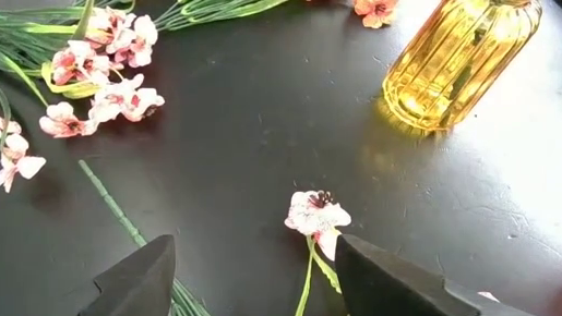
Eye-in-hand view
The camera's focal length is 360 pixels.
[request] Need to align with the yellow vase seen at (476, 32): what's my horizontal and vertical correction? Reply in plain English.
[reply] Lining up the fingers on the yellow vase means moving them 12.7 centimetres right and 7.1 centimetres up.
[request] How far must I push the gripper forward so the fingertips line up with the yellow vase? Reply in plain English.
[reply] The approach depth from the fingertips to the yellow vase is about 11.9 centimetres.
